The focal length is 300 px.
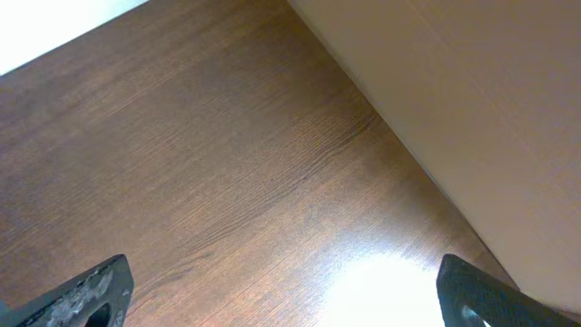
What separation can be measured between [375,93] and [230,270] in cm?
37.9

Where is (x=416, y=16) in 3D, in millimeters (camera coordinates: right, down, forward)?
(158, -179, 360)

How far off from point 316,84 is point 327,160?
142mm

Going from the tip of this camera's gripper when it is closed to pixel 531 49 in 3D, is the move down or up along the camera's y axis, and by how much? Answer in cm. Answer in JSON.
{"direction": "up", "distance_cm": 14.2}

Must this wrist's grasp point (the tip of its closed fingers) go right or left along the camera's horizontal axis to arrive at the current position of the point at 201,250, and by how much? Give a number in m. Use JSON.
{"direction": "left", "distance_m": 0.131}

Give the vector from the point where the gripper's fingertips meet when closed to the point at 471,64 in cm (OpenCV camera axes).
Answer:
(21.2, -14.8, 24.1)

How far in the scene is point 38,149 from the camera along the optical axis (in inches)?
17.51

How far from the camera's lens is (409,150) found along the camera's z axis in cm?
52.7

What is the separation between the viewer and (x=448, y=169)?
0.47 m

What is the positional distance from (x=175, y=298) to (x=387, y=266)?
1.096 ft

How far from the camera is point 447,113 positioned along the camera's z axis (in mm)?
407

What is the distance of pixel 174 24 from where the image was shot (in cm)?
51.9

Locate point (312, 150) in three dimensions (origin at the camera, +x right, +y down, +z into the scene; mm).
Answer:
(43, -21, 507)

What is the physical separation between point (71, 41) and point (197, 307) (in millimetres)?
478

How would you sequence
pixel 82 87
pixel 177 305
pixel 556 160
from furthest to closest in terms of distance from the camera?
pixel 82 87
pixel 177 305
pixel 556 160

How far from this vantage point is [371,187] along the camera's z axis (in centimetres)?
50.8

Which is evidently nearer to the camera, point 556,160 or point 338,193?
point 556,160

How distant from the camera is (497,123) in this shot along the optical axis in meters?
0.35

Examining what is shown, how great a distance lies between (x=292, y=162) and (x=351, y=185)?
0.357ft

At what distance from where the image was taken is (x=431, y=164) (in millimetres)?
501

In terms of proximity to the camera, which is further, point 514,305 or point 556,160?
point 556,160

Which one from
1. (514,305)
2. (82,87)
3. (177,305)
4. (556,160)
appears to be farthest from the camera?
(82,87)

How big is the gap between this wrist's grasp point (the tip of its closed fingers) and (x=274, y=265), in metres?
0.39

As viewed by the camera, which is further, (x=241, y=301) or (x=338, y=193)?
(x=338, y=193)

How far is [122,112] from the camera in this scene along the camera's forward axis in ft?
1.56

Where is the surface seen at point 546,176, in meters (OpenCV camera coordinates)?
(0.302, 0.017, 0.340)

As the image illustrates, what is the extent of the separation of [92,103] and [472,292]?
1.812ft
